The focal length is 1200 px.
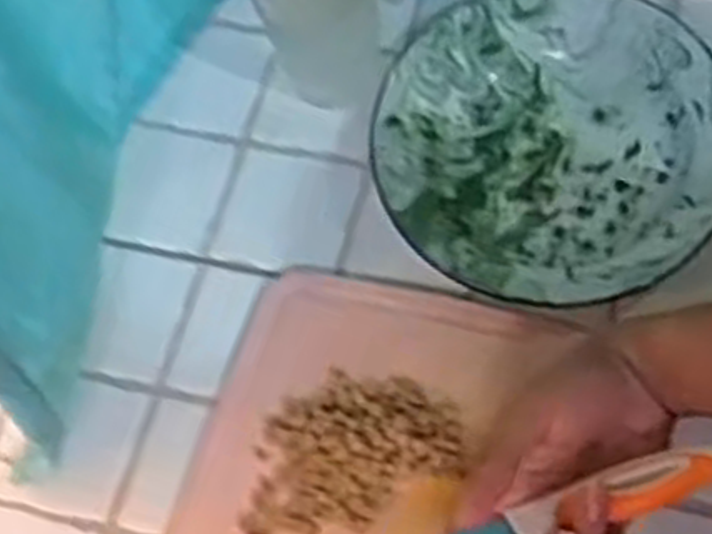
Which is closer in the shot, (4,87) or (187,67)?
(4,87)

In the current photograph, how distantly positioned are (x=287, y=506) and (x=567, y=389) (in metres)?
0.166

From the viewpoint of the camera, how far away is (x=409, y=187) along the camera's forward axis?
702 mm

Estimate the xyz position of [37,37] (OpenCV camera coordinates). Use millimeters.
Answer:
(-140, -101, 543)

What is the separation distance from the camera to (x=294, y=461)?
0.661 m

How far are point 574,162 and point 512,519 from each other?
0.766 ft

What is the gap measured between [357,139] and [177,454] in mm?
219

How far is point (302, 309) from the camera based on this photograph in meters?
0.705

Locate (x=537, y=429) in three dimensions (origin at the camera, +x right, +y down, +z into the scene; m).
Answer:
(0.093, 0.083, 0.606)

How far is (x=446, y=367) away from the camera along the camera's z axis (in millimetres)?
675

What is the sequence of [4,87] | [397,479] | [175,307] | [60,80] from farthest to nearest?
[175,307] → [397,479] → [60,80] → [4,87]

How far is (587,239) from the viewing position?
2.315 ft

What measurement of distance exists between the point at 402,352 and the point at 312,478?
0.288 feet

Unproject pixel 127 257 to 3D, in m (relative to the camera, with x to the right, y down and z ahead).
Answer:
(-0.137, -0.005, 0.737)

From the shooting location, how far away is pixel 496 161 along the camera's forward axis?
2.392 ft

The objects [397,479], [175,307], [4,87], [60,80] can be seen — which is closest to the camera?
[4,87]

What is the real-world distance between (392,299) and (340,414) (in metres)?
0.077

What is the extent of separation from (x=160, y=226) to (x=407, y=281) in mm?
155

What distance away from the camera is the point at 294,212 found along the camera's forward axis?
73.8cm

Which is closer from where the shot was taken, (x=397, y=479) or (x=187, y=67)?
(x=397, y=479)

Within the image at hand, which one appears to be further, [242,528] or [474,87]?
[474,87]

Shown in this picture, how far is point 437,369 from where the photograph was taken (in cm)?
67.6

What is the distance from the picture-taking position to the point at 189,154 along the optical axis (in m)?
0.760
